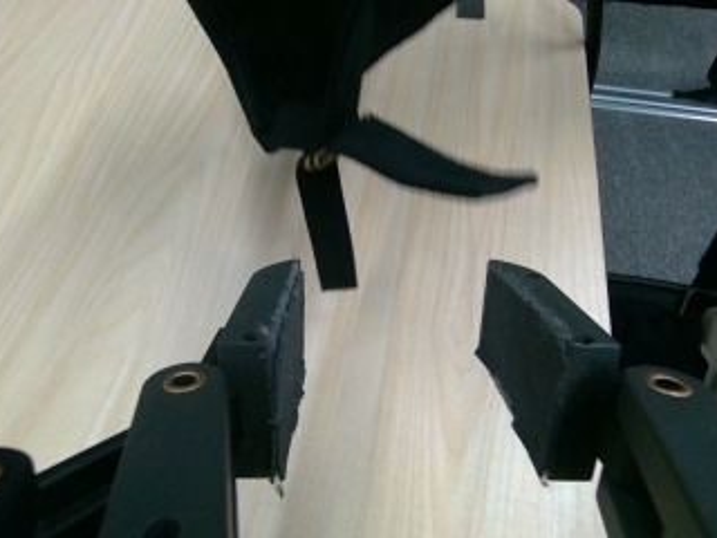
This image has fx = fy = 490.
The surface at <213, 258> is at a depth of 26 centimeters.
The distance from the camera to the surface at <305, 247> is 27 centimeters.
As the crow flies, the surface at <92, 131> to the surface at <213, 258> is 14 centimeters.
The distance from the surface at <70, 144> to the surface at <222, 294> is 16 centimeters.
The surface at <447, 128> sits 31 centimeters from the camera.
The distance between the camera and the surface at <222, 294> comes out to 25 centimeters.
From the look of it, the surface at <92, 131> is 31 centimeters from the camera.
